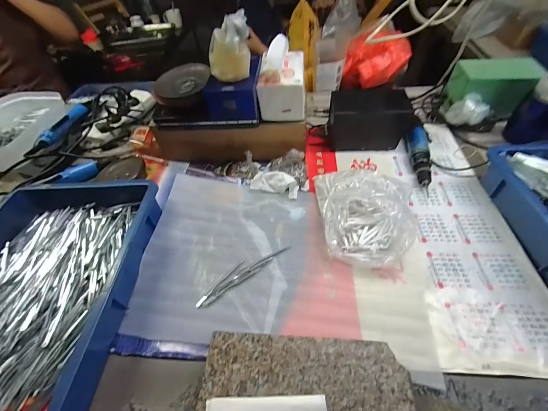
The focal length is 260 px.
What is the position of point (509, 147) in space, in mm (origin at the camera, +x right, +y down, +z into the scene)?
(441, -109, 487)

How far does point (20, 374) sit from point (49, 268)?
153 millimetres

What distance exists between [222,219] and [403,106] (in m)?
0.448

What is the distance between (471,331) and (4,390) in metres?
0.628

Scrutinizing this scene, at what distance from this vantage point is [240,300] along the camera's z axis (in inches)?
15.93

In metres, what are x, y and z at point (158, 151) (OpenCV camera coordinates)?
(-0.278, -0.129, 0.626)

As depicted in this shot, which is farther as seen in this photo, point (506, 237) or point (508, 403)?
point (506, 237)

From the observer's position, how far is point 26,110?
0.811 metres

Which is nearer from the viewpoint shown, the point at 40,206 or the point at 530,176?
the point at 530,176

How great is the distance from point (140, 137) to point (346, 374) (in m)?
0.626

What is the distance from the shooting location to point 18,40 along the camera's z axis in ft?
3.248

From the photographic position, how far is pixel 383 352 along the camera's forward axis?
1.051ft

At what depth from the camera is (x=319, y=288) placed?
0.409 m

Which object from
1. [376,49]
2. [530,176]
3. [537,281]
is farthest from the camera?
[376,49]

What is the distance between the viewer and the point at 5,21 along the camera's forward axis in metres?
0.948

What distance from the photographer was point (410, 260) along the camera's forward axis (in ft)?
1.395

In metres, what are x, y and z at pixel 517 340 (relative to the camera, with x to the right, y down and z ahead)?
(0.324, 0.180, 0.346)

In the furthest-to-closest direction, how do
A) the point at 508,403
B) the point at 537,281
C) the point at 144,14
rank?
the point at 144,14
the point at 537,281
the point at 508,403

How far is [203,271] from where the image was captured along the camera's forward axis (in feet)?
1.459

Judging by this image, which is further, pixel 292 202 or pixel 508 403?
pixel 292 202

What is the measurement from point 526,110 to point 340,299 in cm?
58.7

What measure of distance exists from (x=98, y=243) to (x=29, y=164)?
1.254 feet

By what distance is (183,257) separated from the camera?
463 millimetres
